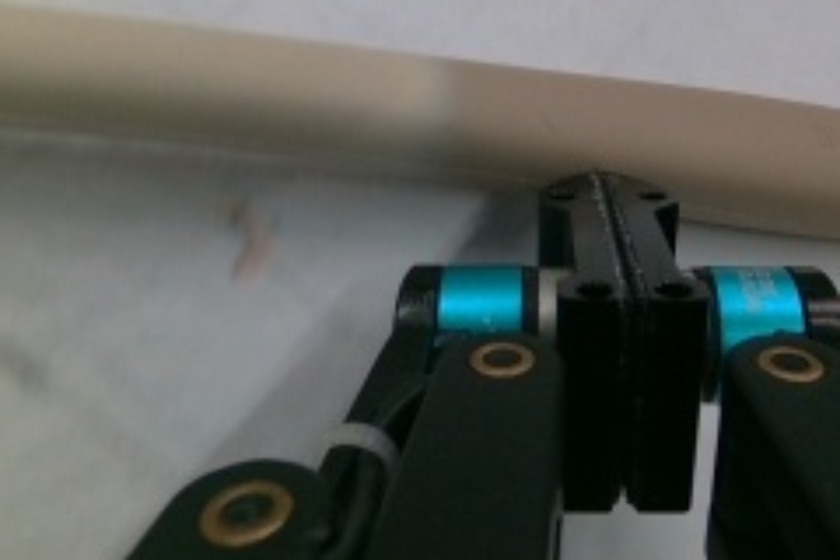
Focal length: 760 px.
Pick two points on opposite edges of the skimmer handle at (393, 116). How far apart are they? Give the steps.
Real span ≈ 1.5 cm
Edges: (386, 171), (402, 54)
Apparent span = √((402 − 386)² + (171 − 54)²) = 118 px
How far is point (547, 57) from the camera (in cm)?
13.3
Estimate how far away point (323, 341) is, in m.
0.096
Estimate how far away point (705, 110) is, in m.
0.116
